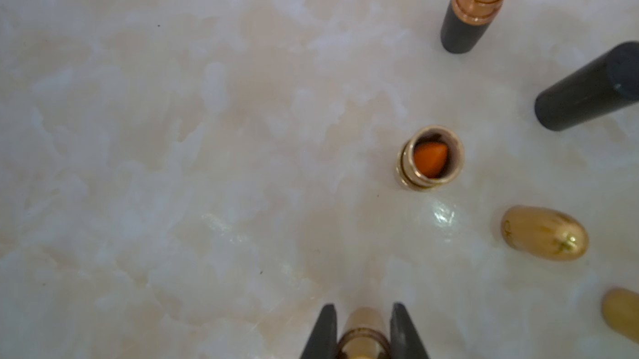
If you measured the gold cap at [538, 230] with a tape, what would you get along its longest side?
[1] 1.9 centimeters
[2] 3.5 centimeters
[2] 3.5 centimeters
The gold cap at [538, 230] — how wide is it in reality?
1.8 centimeters
